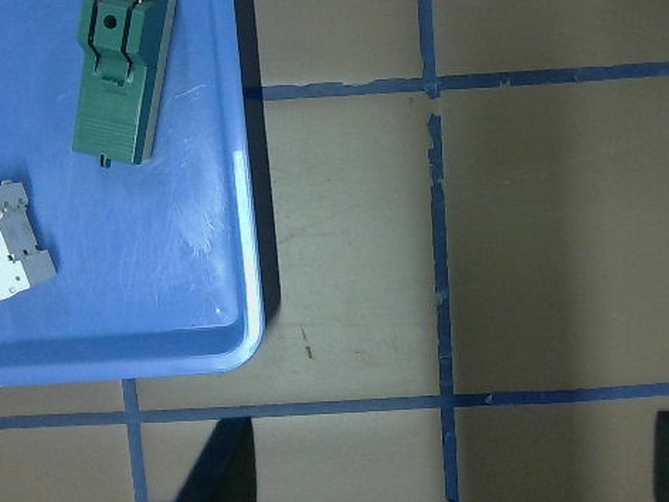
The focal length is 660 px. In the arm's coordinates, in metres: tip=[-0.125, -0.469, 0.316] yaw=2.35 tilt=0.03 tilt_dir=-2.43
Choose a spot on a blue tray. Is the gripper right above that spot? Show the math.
Blue tray: pixel (153, 295)
Where the gripper would land: (417, 233)
Error right in the image ~ -0.196 m
Error up in the image ~ -0.042 m
Image right, in the arm's axes = (cos(yaw), sin(yaw)) = (cos(2.35), sin(2.35)) = (-0.703, 0.711)
Image up, in the arm's axes = (-sin(yaw), cos(yaw)) = (-0.711, -0.703)
Move = error right * image right + error up * image up = -0.196 * (-0.703, 0.711) + (-0.042) * (-0.711, -0.703) = (0.168, -0.110) m
Goal = tip + move = (-0.125, -0.469) + (0.168, -0.110) = (0.043, -0.579) m
Distance to move = sqrt(0.168**2 + (-0.110)**2) = 0.201 m
Lined up (within 0.02 m)? 0.201 >= 0.02, so no
